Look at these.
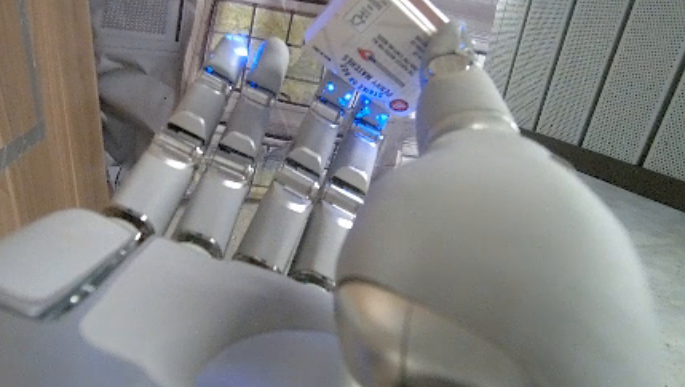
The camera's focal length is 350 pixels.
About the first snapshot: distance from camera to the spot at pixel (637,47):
1.28 m.
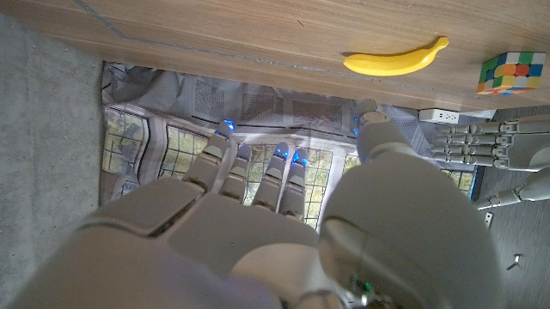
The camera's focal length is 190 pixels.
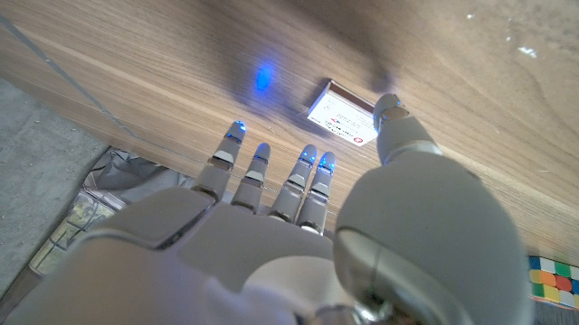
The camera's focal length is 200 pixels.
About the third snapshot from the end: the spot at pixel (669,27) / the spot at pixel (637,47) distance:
0.08 m.
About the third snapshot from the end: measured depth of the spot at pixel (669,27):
1.21 m.
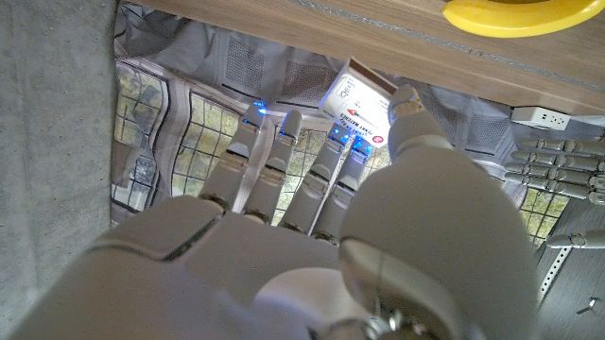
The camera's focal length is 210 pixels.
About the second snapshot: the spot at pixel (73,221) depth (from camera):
0.63 m.
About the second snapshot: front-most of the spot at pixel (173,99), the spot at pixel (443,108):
The spot at pixel (173,99).
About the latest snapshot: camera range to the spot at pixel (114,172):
0.67 m.
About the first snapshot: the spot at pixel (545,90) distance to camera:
1.57 m.
